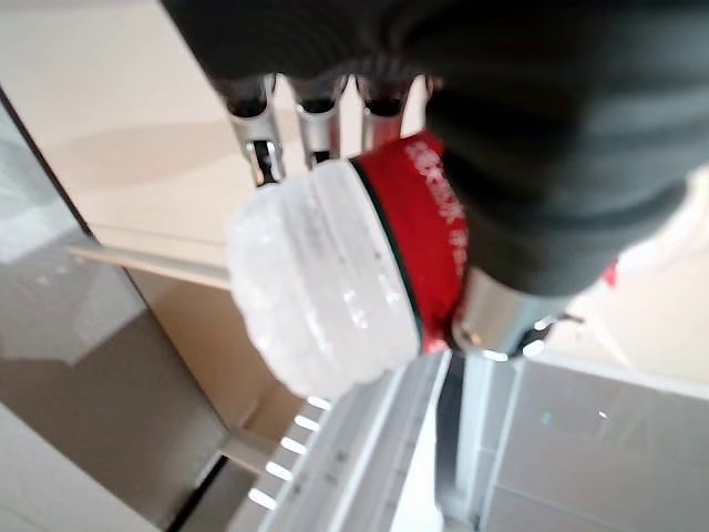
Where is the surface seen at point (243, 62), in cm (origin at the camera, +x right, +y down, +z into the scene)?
(-2.5, -4.6, 7.2)

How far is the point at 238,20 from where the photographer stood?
0.061m

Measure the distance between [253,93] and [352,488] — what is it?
0.342 metres

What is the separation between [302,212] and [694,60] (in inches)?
3.00

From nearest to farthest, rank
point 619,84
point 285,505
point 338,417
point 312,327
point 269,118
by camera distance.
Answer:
point 619,84 → point 312,327 → point 269,118 → point 285,505 → point 338,417

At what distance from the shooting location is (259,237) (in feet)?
0.303

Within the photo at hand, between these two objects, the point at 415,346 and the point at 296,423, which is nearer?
the point at 415,346

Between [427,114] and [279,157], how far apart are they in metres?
0.101

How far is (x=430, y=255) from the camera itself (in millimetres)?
92

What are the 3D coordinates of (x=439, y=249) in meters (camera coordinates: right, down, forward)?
(0.020, -0.010, 0.092)

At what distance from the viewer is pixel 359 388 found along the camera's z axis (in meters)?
0.425

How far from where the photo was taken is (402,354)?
0.329 ft

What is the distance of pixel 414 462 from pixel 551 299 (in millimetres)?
342

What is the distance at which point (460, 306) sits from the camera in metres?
0.092

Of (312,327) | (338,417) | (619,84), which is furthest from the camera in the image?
(338,417)

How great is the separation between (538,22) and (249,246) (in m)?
0.076

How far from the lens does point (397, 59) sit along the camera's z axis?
59 millimetres

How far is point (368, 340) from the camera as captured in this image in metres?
0.095

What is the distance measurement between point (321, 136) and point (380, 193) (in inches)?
2.82

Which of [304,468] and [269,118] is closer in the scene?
[269,118]

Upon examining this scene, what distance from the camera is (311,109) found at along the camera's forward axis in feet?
0.457

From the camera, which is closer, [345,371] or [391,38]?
[391,38]

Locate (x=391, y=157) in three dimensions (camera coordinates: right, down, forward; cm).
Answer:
(0.8, -3.7, 9.9)
